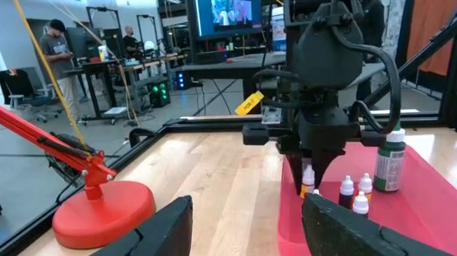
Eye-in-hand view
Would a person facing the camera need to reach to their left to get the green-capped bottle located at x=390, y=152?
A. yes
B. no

A

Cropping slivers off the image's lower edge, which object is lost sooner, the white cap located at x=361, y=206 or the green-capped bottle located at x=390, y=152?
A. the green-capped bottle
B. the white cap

B

